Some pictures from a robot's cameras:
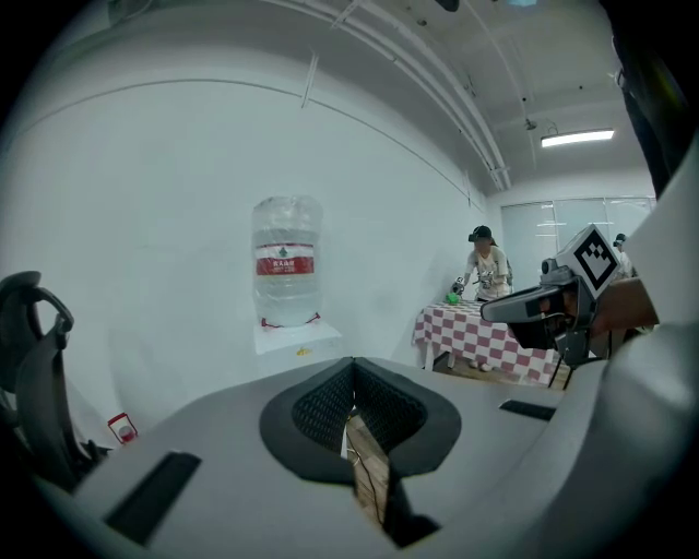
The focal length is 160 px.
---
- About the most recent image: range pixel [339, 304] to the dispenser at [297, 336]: 38.7 centimetres
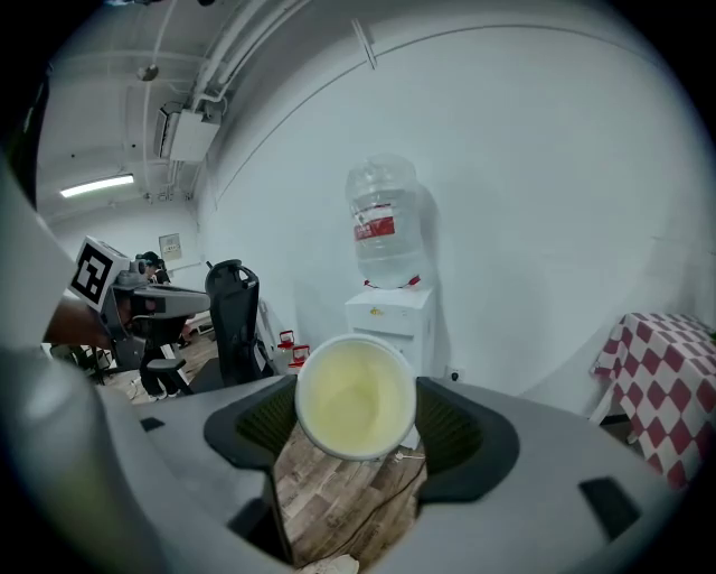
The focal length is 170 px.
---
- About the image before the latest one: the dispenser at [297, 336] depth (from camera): 51.3 centimetres
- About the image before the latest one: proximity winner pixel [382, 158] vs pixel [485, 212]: pixel [382, 158]
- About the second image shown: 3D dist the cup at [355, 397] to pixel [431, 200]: 72.8 centimetres
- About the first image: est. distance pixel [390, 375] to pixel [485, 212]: 402.0 centimetres
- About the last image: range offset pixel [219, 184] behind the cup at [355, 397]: 149.9 centimetres
